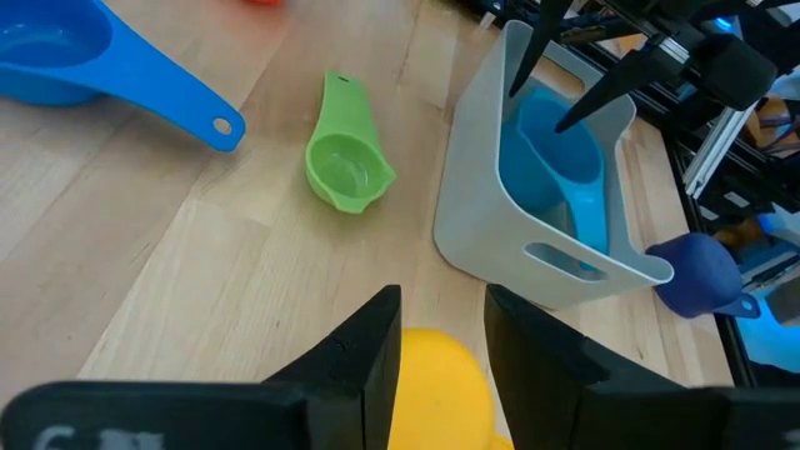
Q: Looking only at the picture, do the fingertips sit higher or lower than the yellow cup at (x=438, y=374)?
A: higher
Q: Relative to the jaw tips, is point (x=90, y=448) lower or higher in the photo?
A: lower
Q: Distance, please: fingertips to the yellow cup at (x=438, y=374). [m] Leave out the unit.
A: 0.091
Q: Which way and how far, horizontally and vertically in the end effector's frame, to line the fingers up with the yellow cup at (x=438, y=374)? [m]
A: right by 0.006 and down by 0.071
